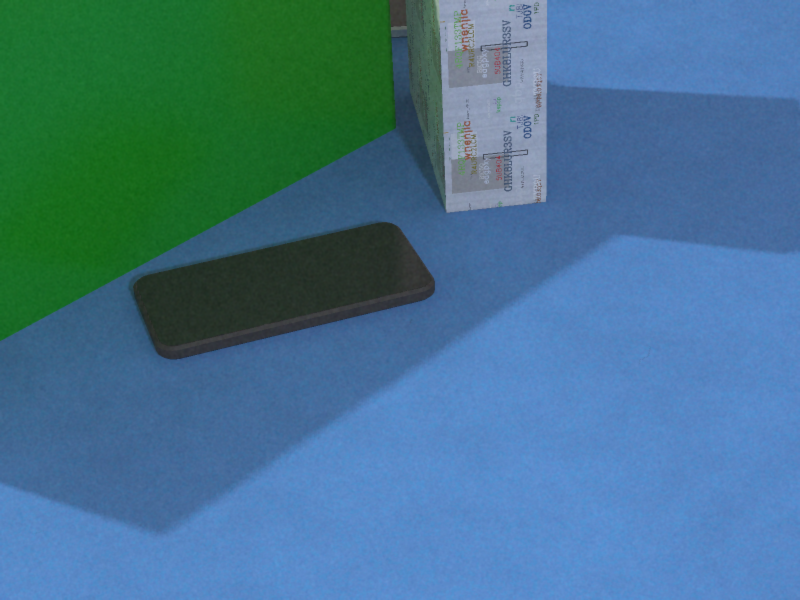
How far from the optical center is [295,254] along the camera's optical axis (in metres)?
0.898

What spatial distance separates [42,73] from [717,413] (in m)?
0.358

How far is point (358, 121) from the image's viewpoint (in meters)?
0.995

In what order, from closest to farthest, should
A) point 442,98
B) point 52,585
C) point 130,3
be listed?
point 52,585
point 130,3
point 442,98

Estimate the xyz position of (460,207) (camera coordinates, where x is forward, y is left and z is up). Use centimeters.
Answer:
(93.8, -3.3, 5.1)

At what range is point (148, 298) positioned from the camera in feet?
2.854

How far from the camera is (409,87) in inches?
41.89

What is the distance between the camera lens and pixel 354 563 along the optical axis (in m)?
0.715

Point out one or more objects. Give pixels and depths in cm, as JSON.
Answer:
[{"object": "phone", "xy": [281, 289], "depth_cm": 87.1}]

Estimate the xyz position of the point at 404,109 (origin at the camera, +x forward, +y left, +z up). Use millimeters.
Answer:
(1041, -3, 117)

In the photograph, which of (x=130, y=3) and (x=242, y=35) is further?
(x=242, y=35)

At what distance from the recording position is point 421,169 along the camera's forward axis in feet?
3.217

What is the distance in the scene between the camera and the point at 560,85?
1057 millimetres

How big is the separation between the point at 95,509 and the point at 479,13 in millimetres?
321

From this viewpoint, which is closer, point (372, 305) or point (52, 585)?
point (52, 585)

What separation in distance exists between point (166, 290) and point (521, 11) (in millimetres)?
233

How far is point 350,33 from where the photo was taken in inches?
37.84

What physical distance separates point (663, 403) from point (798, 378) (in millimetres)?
67
